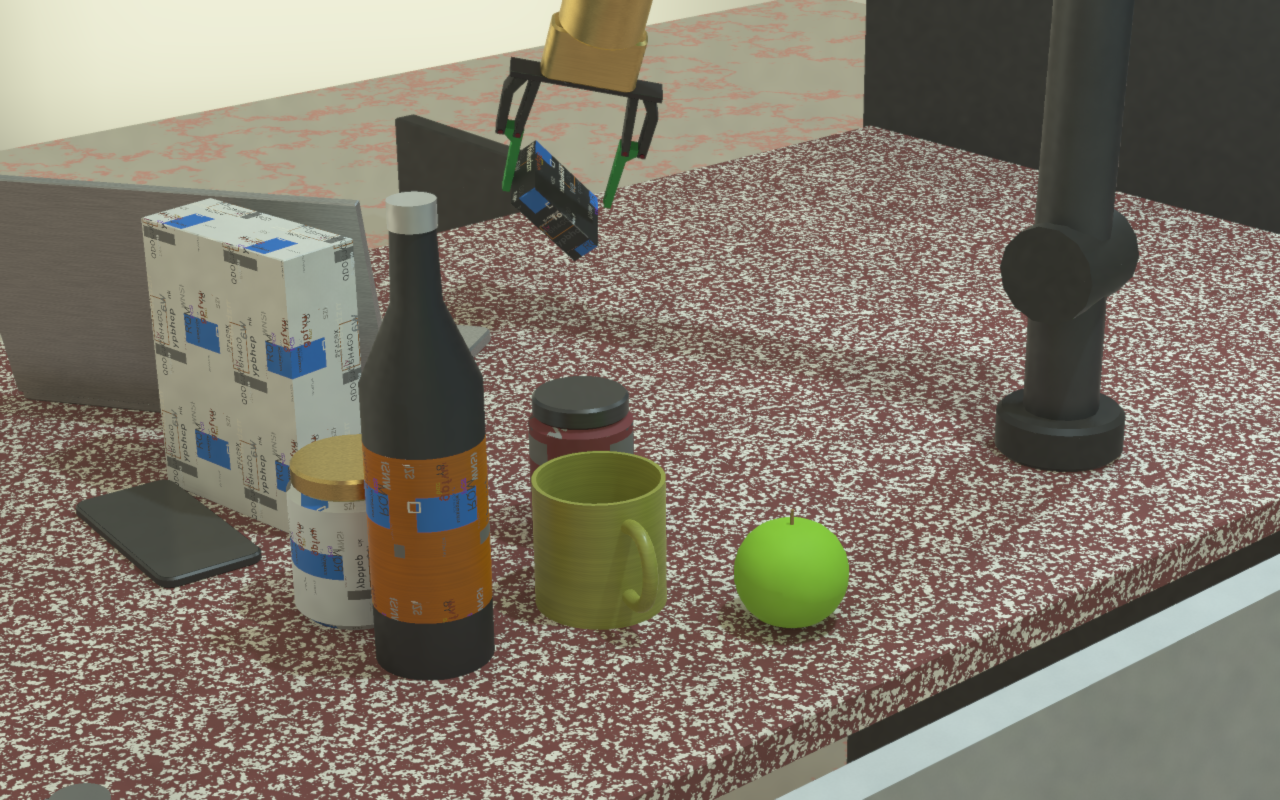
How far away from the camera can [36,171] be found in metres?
5.69

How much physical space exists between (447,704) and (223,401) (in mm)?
349

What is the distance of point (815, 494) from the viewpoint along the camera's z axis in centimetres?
162.2

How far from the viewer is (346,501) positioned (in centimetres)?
139.8

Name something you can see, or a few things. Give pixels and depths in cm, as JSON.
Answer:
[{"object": "phone", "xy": [168, 533], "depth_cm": 155.5}, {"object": "box", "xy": [249, 348], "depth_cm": 153.7}]

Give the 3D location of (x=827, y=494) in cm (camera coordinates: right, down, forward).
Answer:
(13.8, 7.0, 162.2)

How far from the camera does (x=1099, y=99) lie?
5.121 feet

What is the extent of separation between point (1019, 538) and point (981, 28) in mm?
1013

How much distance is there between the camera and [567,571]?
4.659 ft

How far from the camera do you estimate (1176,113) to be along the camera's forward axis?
7.362 feet

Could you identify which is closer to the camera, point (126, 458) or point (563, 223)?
point (126, 458)

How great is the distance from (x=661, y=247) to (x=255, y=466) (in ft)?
2.28

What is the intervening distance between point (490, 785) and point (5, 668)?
34.8 centimetres

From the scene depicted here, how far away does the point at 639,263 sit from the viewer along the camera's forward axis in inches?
83.71

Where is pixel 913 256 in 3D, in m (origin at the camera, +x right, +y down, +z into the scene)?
(0.266, -0.139, 2.135)

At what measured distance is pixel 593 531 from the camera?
4.606ft

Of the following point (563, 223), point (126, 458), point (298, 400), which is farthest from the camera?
point (563, 223)

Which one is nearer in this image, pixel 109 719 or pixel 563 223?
pixel 109 719
